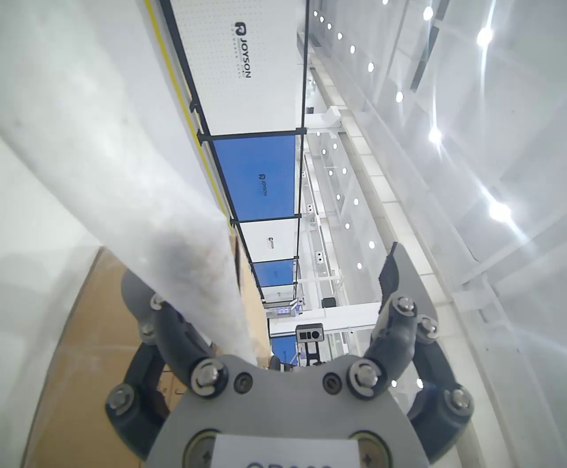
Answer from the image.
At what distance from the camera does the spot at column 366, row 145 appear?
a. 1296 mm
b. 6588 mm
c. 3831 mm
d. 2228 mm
b
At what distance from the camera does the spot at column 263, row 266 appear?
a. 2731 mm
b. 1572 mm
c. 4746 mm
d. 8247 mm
c
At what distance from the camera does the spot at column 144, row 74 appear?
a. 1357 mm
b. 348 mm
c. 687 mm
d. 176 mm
a
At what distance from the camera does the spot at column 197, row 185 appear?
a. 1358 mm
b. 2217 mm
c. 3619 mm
b
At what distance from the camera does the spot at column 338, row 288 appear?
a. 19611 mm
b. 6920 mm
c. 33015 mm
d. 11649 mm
b
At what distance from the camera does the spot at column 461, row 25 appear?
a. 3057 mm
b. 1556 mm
a
